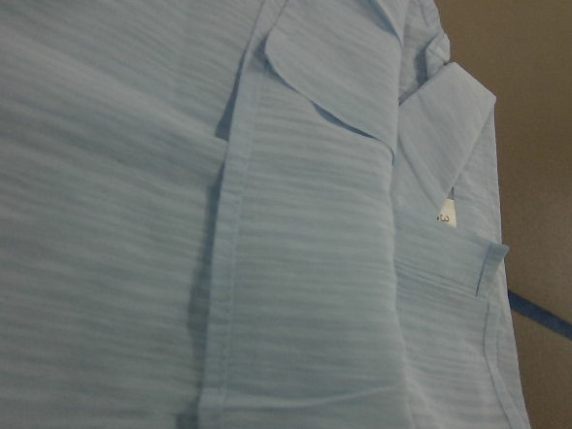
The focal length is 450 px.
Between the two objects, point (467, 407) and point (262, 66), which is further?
point (467, 407)

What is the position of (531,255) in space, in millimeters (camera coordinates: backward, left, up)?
(-266, -148, -25)

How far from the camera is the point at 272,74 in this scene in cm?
18.6

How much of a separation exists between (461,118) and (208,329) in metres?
0.187

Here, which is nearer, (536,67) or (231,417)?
(231,417)

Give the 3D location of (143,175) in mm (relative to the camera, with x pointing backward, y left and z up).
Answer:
(-149, 47, 13)

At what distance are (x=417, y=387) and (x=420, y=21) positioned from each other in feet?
0.661

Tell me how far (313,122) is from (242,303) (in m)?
0.083

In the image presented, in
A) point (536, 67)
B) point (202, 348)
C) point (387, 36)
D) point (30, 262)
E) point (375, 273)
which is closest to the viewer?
point (30, 262)

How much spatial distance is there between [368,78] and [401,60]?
3.7cm

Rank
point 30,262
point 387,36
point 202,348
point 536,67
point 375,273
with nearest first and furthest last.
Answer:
point 30,262
point 202,348
point 375,273
point 387,36
point 536,67

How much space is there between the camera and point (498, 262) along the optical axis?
234 mm

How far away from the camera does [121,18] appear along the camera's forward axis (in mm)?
157

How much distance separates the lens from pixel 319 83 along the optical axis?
0.199 meters

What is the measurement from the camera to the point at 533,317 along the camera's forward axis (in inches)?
9.95

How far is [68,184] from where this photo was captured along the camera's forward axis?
0.137 m

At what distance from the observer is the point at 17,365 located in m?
0.121

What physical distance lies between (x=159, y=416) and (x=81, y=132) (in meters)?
0.091

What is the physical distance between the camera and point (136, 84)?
154mm

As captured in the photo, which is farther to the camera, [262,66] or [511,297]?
[511,297]

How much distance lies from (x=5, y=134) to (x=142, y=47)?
0.180ft

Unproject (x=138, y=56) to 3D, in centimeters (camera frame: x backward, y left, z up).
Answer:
(-15.7, 5.1, 5.5)

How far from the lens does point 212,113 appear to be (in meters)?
0.167
